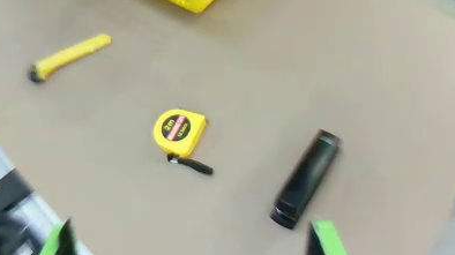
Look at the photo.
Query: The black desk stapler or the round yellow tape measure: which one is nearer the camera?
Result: the black desk stapler
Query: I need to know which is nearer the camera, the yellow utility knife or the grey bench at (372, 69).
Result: the grey bench
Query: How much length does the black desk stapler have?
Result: 12.1 centimeters
